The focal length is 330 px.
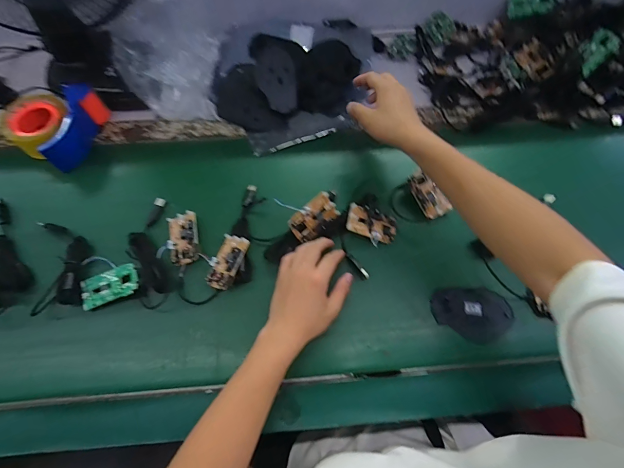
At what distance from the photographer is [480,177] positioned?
1.248 feet

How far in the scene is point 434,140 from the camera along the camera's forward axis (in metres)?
0.412

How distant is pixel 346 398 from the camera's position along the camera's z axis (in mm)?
433

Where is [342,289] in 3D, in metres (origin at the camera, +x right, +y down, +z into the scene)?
(0.042, 0.077, 0.461)

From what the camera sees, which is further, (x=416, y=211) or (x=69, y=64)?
(x=69, y=64)

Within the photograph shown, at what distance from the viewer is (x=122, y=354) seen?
0.469m

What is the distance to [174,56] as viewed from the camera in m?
0.544

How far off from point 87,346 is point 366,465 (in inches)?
16.18

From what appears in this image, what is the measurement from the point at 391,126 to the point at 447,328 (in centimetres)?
29.0

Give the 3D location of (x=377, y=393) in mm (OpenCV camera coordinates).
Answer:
(85, 209, 436)

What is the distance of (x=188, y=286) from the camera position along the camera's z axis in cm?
48.8

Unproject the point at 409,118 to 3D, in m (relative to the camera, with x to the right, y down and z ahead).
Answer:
(0.129, -0.153, 0.440)

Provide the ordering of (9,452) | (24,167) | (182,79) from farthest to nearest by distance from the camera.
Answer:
(24,167) → (182,79) → (9,452)

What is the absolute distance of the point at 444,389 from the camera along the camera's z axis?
0.437 m

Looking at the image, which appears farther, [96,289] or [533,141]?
[533,141]

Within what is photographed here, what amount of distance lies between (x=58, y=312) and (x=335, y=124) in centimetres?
53.6

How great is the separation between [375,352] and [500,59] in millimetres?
619

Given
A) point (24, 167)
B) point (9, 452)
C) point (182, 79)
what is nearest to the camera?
point (9, 452)

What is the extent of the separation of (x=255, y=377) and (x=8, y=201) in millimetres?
512

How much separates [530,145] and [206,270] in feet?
2.029

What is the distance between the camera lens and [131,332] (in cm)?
47.3

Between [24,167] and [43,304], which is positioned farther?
[24,167]

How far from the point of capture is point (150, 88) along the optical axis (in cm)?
59.3
